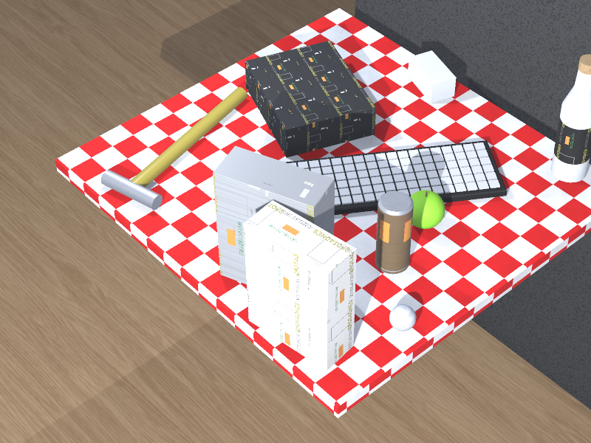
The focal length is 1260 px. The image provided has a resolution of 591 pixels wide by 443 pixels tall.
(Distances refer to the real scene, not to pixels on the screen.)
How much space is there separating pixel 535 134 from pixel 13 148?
1491 mm

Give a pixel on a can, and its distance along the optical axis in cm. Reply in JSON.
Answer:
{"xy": [394, 232], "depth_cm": 189.1}

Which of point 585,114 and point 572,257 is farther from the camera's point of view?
point 572,257

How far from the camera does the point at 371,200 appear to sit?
205.6 cm

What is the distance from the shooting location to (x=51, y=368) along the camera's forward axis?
2665 mm

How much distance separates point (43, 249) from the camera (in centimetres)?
291.9

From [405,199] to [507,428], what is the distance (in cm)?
83.7

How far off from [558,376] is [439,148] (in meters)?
0.703

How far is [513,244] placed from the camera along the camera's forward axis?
6.577 feet

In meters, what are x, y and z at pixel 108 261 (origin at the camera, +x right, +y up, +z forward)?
(-0.426, -0.090, 2.889)

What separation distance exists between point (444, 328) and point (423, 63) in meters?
0.591

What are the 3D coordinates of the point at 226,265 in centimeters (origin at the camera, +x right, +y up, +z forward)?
(-10.6, -6.7, 194.0)

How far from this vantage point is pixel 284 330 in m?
1.841

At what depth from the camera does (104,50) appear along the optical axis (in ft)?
11.364

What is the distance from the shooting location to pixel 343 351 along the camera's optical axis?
1838 millimetres

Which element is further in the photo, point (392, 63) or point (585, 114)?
point (392, 63)

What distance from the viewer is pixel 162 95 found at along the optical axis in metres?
3.320

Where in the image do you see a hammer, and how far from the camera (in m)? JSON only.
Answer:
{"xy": [170, 155], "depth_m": 2.131}
